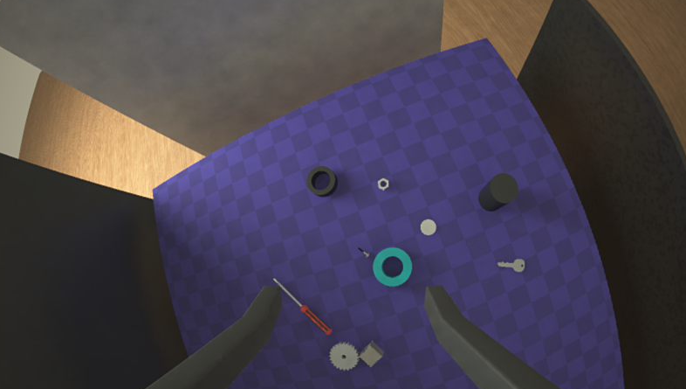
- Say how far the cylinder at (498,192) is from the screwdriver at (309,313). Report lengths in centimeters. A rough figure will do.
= 33
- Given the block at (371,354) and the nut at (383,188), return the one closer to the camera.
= block
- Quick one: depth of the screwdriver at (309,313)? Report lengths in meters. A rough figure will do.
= 0.43
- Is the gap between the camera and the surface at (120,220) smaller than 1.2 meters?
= Yes.
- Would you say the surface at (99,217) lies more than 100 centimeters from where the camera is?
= No.
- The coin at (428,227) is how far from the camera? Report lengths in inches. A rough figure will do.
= 17
